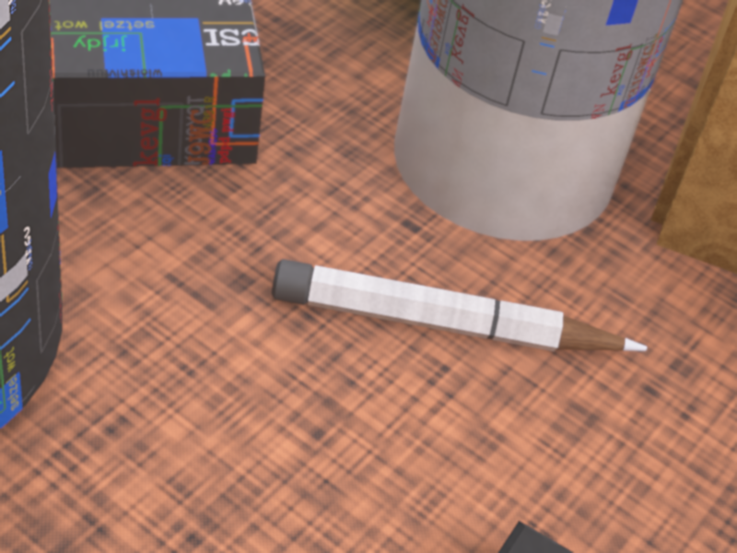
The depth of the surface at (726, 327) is 33.6cm.
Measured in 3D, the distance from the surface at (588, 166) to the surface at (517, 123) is 2.5cm.
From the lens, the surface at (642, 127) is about 38.5cm away.
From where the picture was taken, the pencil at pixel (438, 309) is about 31.6cm away.
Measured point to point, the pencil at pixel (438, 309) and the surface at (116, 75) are 9.4cm apart.
